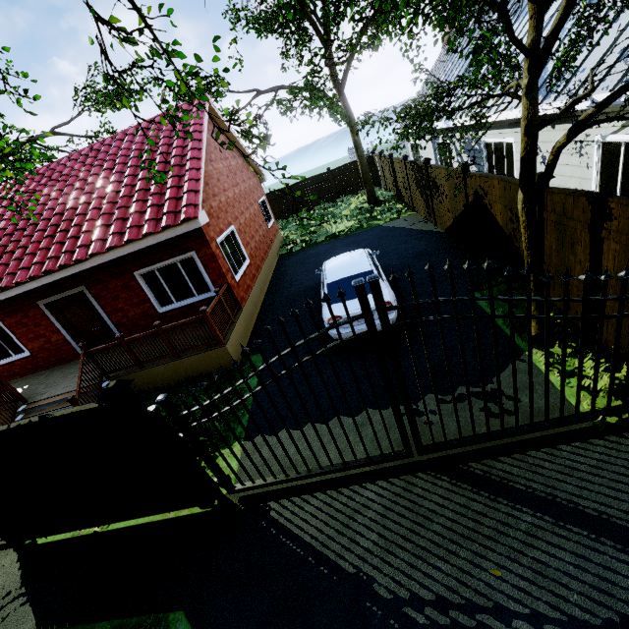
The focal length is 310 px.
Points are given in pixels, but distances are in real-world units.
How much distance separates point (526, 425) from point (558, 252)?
10.5ft

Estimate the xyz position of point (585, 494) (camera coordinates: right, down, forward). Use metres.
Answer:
(3.10, 2.07, 3.60)

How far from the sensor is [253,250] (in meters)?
12.4

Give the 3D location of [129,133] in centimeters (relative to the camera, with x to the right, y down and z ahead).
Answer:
(-663, -649, 1126)

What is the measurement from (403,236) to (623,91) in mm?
9407

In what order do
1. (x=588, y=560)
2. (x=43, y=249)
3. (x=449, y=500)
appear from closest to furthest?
(x=588, y=560) < (x=449, y=500) < (x=43, y=249)

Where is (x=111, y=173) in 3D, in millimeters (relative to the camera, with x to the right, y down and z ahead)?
(-6614, -4596, 10250)

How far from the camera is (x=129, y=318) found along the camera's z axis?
989 centimetres

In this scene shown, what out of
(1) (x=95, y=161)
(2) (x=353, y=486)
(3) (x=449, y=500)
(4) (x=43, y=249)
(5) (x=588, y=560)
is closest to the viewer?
(5) (x=588, y=560)

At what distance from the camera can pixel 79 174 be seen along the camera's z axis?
10938 millimetres

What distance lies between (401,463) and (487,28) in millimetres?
5359

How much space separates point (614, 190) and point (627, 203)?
3375 millimetres

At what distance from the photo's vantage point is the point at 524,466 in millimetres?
4070

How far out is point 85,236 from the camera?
8680 millimetres

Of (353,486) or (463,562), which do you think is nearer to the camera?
(463,562)

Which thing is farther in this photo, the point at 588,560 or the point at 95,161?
the point at 95,161

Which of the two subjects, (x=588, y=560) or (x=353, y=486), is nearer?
(x=588, y=560)

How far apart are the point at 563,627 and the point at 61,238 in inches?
489

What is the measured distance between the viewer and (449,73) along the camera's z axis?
14234 millimetres

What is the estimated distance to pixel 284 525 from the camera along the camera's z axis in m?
4.45

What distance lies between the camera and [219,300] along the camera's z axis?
8.52 meters

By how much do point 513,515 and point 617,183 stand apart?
21.8ft

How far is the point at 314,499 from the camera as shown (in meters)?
4.63
